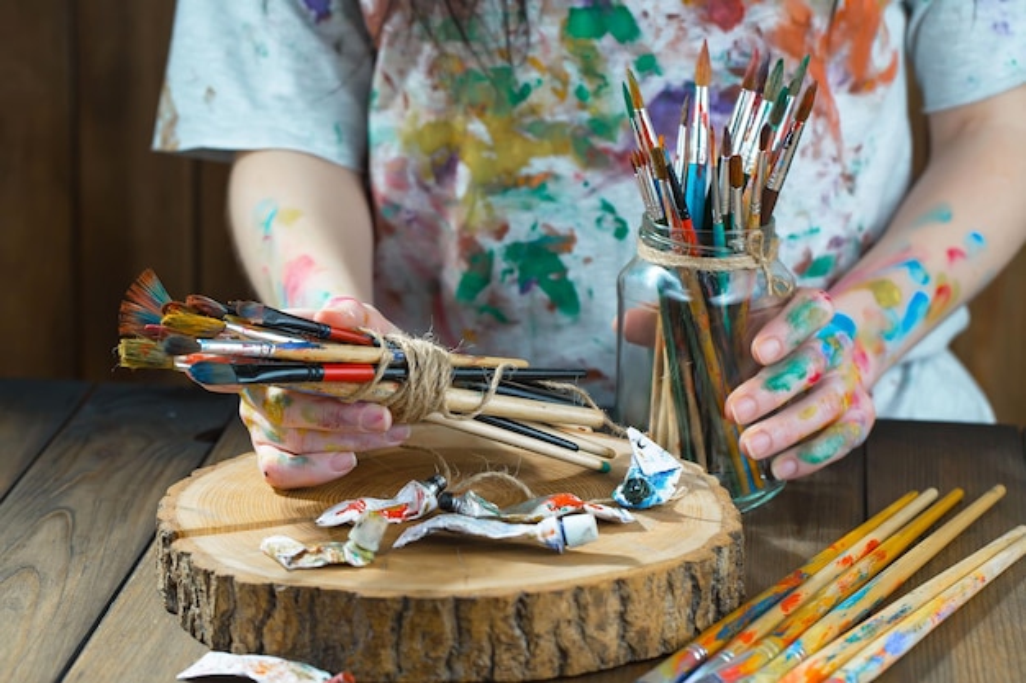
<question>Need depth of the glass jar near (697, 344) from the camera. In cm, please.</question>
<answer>119.5 centimetres</answer>
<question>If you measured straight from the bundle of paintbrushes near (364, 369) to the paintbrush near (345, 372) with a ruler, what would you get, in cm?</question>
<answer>1.1 centimetres</answer>
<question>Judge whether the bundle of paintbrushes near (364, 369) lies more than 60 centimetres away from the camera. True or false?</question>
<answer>True</answer>
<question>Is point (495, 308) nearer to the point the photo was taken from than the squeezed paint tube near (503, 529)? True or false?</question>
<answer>False</answer>
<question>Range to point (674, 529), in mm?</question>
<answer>1113 millimetres</answer>
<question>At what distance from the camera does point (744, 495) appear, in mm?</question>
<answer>1235 millimetres</answer>
